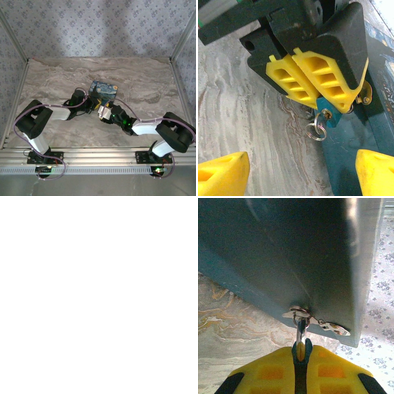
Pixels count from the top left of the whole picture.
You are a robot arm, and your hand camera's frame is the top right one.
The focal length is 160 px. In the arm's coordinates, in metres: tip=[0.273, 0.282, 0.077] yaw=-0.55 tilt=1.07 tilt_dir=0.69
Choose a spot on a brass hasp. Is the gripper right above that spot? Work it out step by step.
Brass hasp: at (366, 93)
Going straight down, the gripper lands at: (267, 169)
Error right in the image ≈ 0.049 m
Error up in the image ≈ 0.050 m
Image right, in the arm's axes = (cos(yaw), sin(yaw)) = (cos(-0.55), sin(-0.55)) = (0.853, -0.523)
Image up, in the arm's axes = (-sin(yaw), cos(yaw)) = (0.523, 0.853)
Move = error right × image right + error up × image up = 0.049 × (0.853, -0.523) + 0.050 × (0.523, 0.853) = (0.068, 0.017) m
New position = tip + move = (0.273, 0.282) + (0.068, 0.017) = (0.341, 0.299) m
Length of the move = √(0.068² + 0.017²) = 0.070 m
Lined up (within 0.02 m)? 0.070 ≥ 0.02, so no
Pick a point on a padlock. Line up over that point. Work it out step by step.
Padlock: at (327, 116)
Going straight down, the gripper lands at: (267, 169)
Error right in the image ≈ 0.020 m
Error up in the image ≈ 0.030 m
Image right, in the arm's axes = (cos(yaw), sin(yaw)) = (cos(-0.55), sin(-0.55)) = (0.853, -0.523)
Image up, in the arm's axes = (-sin(yaw), cos(yaw)) = (0.523, 0.853)
Move = error right × image right + error up × image up = 0.020 × (0.853, -0.523) + 0.030 × (0.523, 0.853) = (0.033, 0.015) m
New position = tip + move = (0.273, 0.282) + (0.033, 0.015) = (0.306, 0.297) m
Length of the move = √(0.033² + 0.015²) = 0.036 m
Lined up to begin with (within 0.02 m)? 0.036 ≥ 0.02, so no
